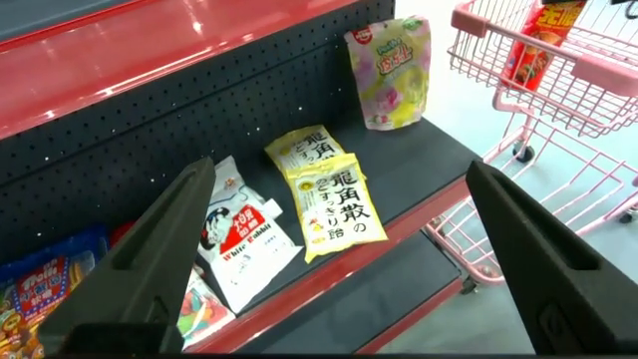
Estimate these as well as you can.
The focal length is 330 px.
By what amount is the point at (460, 123) deeper than the point at (263, 94) in cm? Roughly is fine. Answer: 75 cm
How far off is the snack bags at (334, 203) from whoever took this picture in cm? Roughly is fine. Answer: 56 cm
Which is farther from the spot the photo was taken from, the point at (37, 90) or the point at (466, 103)? Answer: The point at (466, 103)
